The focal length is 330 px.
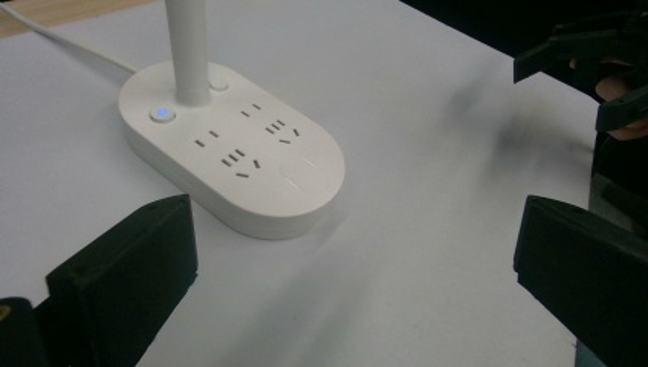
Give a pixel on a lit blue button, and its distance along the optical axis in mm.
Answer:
(161,115), 225 mm

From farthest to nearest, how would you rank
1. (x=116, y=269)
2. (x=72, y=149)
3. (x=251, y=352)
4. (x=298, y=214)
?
(x=72, y=149), (x=298, y=214), (x=251, y=352), (x=116, y=269)

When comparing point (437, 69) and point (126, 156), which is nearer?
point (126, 156)

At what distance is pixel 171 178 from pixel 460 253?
0.715 feet

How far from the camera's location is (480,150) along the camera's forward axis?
33.8cm

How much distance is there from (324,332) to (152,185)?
5.91 inches

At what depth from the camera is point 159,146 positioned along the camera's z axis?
0.698 feet

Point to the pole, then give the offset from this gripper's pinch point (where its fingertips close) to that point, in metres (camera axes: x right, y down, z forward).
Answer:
(187, 46), offset (-0.095, -0.093, 0.092)

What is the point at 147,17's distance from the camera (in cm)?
34.8

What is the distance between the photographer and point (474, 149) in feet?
1.108

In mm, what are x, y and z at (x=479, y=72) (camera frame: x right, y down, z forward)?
(207, -149, 441)

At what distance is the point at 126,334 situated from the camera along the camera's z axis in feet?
0.211

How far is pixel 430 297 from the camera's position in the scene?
0.735 feet

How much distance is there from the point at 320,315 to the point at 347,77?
258mm

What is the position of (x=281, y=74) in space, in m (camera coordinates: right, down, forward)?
(-0.043, -0.113, 0.340)

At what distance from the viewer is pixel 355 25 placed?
0.443 meters

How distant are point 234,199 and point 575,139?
1.341 feet

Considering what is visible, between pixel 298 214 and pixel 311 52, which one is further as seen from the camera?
pixel 311 52

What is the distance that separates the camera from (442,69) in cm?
42.3
